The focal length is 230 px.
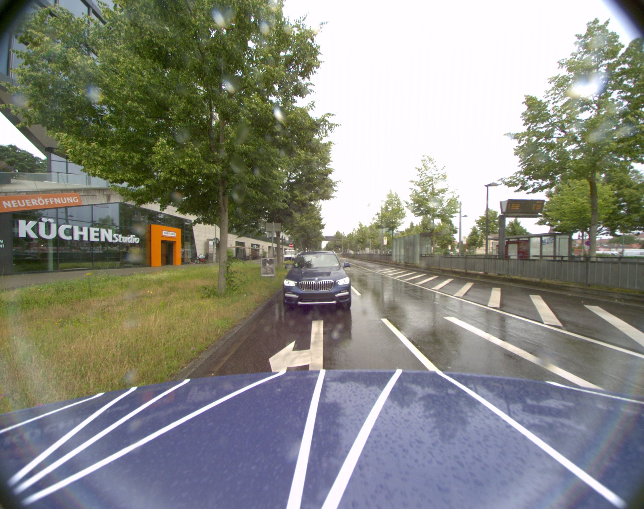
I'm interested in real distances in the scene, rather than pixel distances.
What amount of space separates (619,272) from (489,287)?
3970 millimetres

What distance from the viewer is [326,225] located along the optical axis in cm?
3637

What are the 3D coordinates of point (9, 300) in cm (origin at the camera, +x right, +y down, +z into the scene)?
(-818, 114, 590)

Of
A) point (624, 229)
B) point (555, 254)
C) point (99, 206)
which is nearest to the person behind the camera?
point (99, 206)

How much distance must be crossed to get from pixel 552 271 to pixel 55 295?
16.4 m

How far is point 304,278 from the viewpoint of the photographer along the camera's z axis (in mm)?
6001

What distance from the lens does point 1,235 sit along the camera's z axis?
1169cm

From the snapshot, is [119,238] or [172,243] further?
[172,243]

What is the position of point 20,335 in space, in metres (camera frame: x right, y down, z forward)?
(-5.31, 1.37, 3.96)

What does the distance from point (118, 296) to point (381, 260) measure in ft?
89.8

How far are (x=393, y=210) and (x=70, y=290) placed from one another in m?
24.7

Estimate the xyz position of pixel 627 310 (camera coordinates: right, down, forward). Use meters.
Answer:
(7.45, 1.30, 5.53)

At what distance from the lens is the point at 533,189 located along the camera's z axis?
28.7 ft

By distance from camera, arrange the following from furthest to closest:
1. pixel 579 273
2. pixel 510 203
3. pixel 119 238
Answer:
pixel 119 238 → pixel 510 203 → pixel 579 273

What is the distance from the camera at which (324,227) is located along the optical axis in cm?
3627

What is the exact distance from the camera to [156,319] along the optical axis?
478 cm

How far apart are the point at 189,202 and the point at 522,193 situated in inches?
484

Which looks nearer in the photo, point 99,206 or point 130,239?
point 99,206

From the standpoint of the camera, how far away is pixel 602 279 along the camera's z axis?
257 inches

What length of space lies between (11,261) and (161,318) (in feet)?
48.2

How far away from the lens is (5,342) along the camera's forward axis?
3583mm

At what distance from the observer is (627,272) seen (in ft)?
19.7

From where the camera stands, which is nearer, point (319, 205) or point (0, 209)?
point (0, 209)
